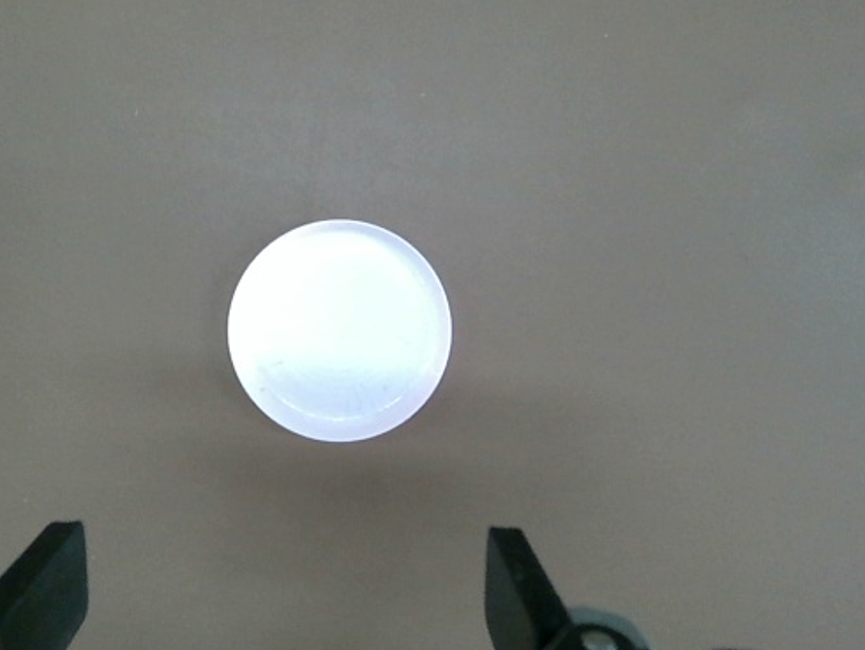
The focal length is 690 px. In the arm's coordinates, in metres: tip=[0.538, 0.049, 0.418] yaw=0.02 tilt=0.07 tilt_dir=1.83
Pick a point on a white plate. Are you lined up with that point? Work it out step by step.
White plate: pixel (339, 318)
Going straight down, the gripper lands at: (329, 343)
Gap right in the picture ≈ 0.008 m
Gap up in the picture ≈ 0.021 m
Picture right, in the arm's axes = (cos(yaw), sin(yaw)) = (cos(0.02), sin(0.02)) = (1.000, 0.020)
Picture up, in the arm's axes = (-sin(yaw), cos(yaw)) = (-0.020, 1.000)
Move = gap right · picture right + gap up · picture up = 0.008 · (1.000, 0.020) + 0.021 · (-0.020, 1.000) = (0.008, 0.021) m
New position = tip + move = (0.538, 0.049) + (0.008, 0.021) = (0.546, 0.070) m
Distance to move = √(0.008² + 0.021²) = 0.022 m
Lined up (within 0.02 m)? 0.022 ≥ 0.02, so no
